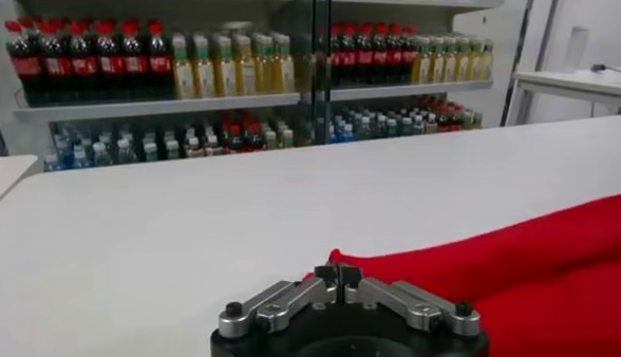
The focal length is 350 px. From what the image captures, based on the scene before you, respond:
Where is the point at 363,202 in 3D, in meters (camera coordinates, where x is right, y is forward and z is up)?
(0.062, 0.405, -0.028)

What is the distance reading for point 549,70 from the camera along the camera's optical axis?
257.1 centimetres

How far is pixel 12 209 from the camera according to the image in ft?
1.227

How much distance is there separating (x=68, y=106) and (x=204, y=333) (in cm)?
112.9

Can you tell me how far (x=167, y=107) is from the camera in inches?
46.17

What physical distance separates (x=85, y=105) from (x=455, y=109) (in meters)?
1.541

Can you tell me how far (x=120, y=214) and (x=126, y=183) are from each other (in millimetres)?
77

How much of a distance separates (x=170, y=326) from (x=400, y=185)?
0.313 m

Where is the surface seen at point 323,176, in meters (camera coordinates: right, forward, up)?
(0.018, 0.465, 0.002)

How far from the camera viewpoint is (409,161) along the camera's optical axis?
52.0 cm

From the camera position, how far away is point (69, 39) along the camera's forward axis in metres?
1.054

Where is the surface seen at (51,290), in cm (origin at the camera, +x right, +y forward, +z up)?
(-20.0, 26.7, -8.7)

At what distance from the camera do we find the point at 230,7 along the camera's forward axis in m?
1.454

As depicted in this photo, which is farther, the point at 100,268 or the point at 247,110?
the point at 247,110

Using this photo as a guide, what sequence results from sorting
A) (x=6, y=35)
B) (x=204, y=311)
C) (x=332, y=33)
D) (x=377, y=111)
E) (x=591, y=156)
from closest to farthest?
1. (x=204, y=311)
2. (x=591, y=156)
3. (x=6, y=35)
4. (x=332, y=33)
5. (x=377, y=111)

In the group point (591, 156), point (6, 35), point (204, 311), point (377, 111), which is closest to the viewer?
point (204, 311)

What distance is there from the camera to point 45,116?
1.071 meters

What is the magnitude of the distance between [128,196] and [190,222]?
0.322 feet

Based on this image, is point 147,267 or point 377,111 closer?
point 147,267

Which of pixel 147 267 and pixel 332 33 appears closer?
pixel 147 267

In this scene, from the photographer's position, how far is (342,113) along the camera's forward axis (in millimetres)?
1647

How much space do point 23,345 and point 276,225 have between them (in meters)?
0.210

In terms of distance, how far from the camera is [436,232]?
35.1 centimetres
